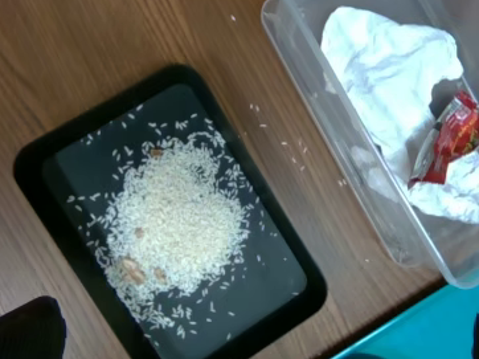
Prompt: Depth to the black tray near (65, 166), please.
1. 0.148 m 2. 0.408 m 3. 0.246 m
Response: 2.

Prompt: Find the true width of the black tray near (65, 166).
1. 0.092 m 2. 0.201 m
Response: 2.

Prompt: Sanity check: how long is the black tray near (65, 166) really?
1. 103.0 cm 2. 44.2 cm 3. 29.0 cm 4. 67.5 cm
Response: 3.

